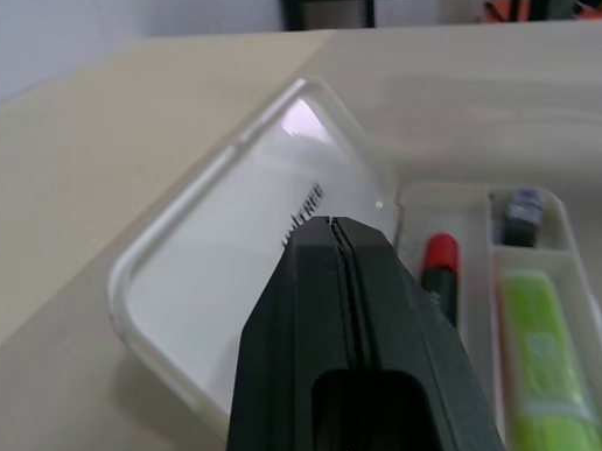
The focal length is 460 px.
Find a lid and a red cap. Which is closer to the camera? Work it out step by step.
Lid: at (270, 167), depth ≈ 18.1 cm
Red cap: at (441, 254), depth ≈ 22.0 cm
Depths: 18.1 < 22.0
Closer to the camera: lid
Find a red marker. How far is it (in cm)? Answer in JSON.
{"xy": [438, 280], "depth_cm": 20.7}
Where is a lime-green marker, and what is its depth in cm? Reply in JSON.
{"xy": [537, 347], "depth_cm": 17.2}
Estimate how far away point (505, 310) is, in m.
0.192
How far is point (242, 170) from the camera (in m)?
0.168
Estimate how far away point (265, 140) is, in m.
0.185
